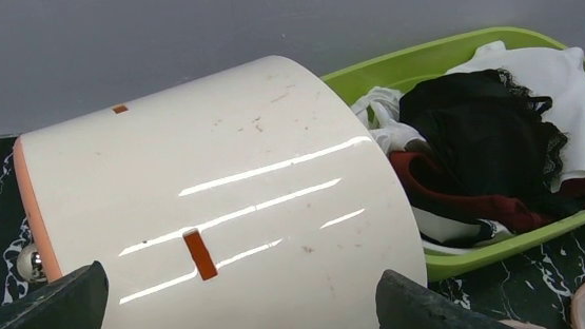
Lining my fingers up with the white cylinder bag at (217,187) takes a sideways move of 1.1 centimetres left.
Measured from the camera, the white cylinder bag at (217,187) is 21.3 centimetres away.
